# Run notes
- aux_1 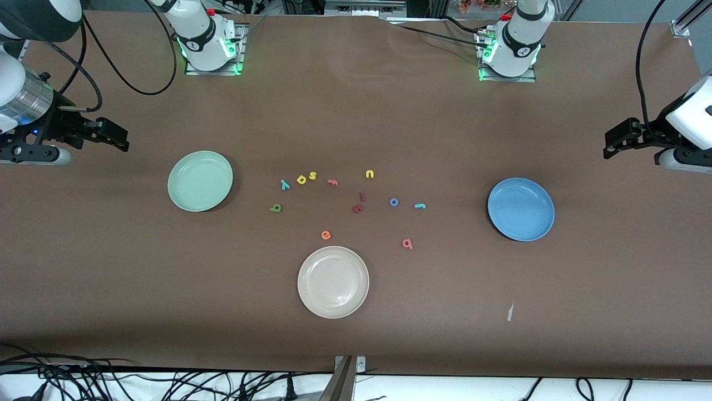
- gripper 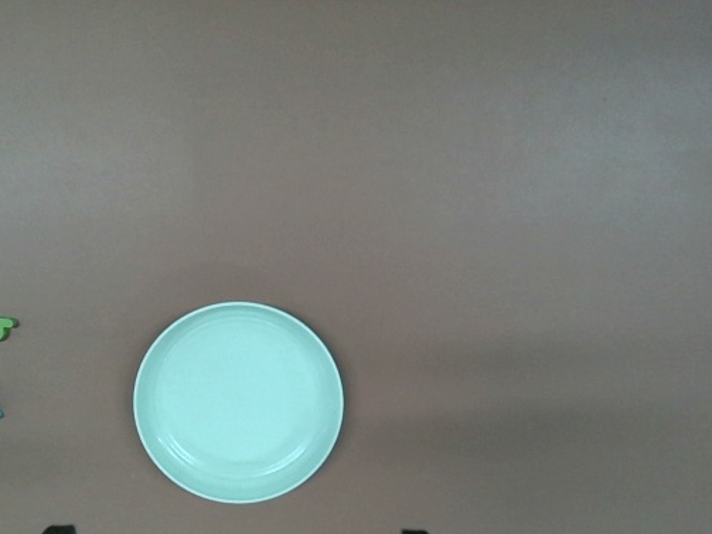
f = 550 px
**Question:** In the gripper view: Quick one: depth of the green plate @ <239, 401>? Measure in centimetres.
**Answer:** 53.9

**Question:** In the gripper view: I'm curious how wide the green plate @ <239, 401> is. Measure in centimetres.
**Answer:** 19.9

